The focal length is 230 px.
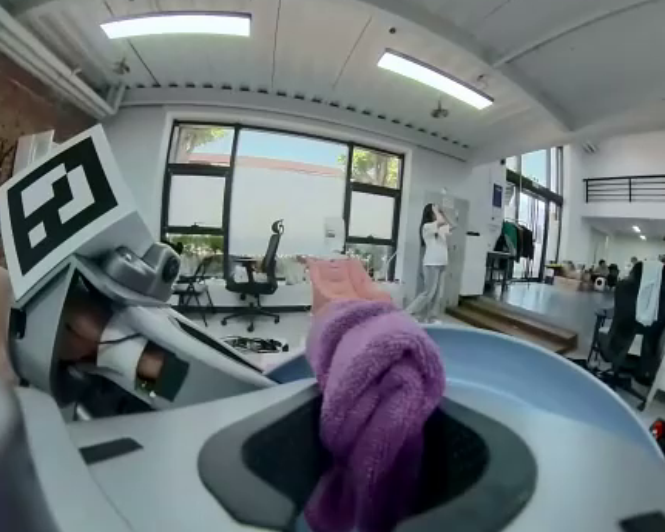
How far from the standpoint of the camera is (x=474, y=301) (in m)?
3.11

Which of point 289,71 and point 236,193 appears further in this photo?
point 236,193

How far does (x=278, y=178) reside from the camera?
3246mm

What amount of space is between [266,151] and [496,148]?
11.545 feet

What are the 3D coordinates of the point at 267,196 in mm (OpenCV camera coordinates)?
(-925, -968, 3236)

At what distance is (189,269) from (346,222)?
2.34 m

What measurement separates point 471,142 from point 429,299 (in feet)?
9.20

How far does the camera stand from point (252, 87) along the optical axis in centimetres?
258.4

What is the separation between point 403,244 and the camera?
11.042ft

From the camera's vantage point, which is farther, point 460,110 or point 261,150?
point 261,150

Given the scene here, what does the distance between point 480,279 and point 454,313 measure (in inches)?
33.19

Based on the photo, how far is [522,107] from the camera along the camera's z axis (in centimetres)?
191.8

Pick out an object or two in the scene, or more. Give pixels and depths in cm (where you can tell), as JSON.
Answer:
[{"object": "cloth", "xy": [369, 409], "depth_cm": 6.6}, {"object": "plate", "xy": [563, 403]}]

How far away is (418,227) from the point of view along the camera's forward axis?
3.31 meters

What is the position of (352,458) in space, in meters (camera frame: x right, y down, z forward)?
(0.005, 0.069, 0.070)

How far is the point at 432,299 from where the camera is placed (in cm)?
282.5

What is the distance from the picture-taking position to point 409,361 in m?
0.07
